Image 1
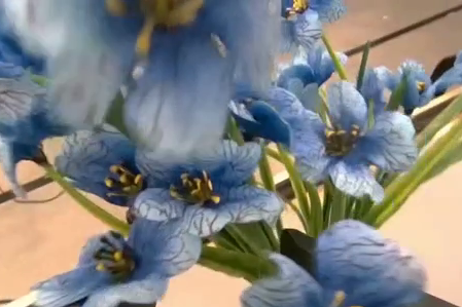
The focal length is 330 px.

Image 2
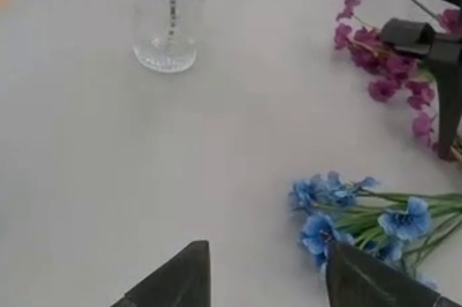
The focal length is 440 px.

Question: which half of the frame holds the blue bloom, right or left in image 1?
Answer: left

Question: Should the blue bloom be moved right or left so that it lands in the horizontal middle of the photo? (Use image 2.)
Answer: left

